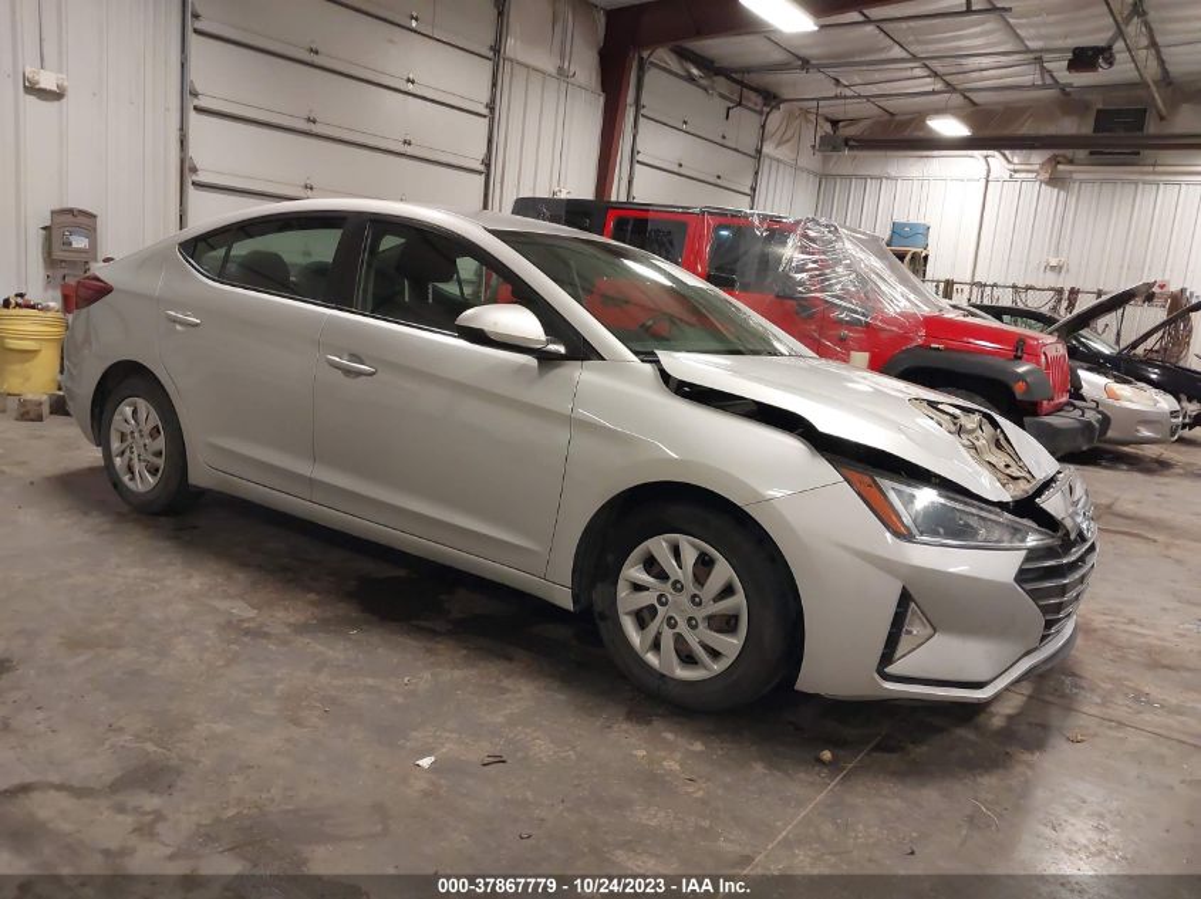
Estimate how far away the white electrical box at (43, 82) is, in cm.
654.5
